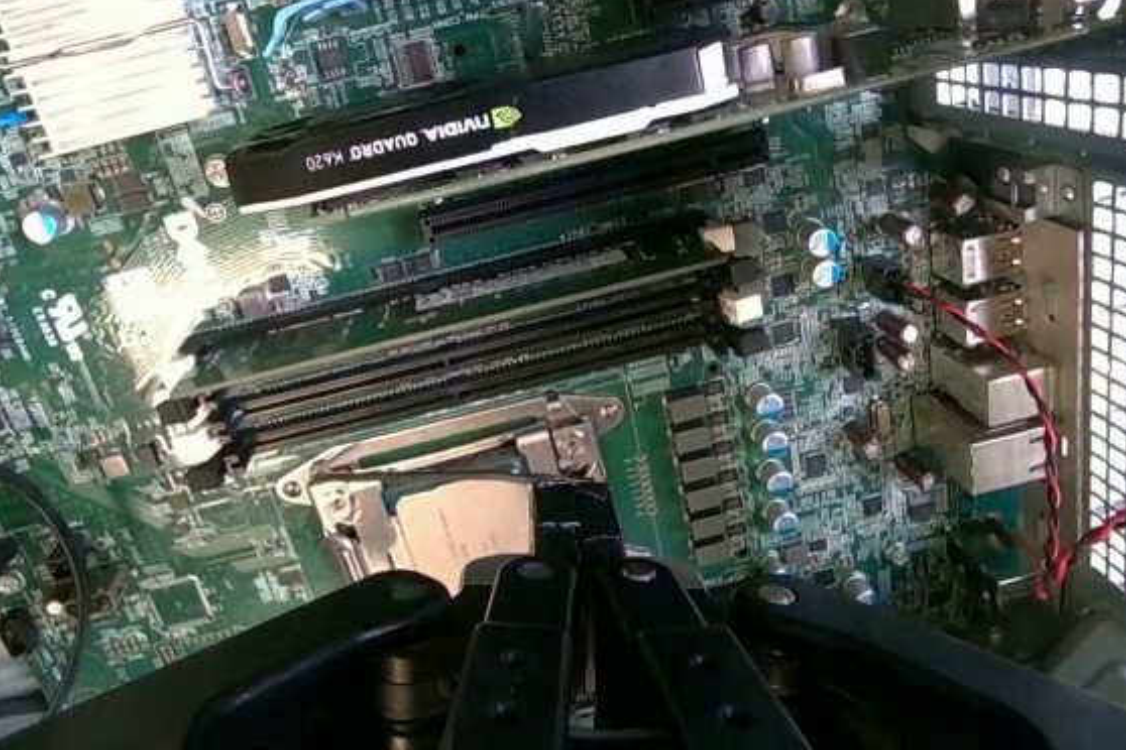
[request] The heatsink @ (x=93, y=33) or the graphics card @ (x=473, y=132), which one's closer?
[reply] graphics card
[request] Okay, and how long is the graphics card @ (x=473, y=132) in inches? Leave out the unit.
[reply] 3.4
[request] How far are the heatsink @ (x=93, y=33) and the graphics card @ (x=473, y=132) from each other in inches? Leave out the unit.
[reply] 4.1
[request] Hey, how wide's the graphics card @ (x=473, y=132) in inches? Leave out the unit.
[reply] 0.5
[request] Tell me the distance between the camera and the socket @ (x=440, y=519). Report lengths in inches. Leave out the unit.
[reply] 9.0
